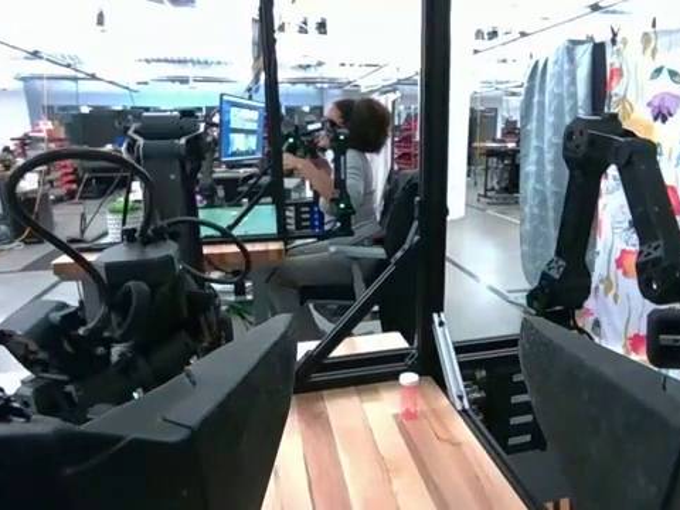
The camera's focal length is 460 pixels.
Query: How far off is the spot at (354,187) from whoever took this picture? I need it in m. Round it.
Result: about 1.9 meters
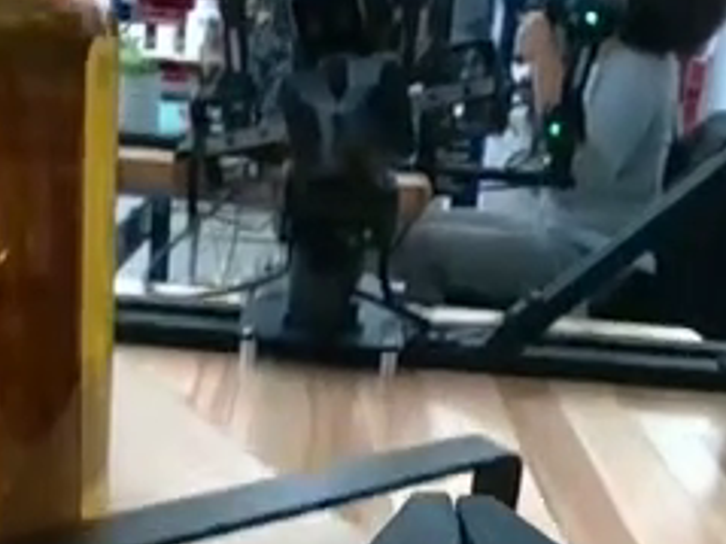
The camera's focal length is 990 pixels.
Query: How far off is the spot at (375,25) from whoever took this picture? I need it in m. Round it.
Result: about 0.6 meters
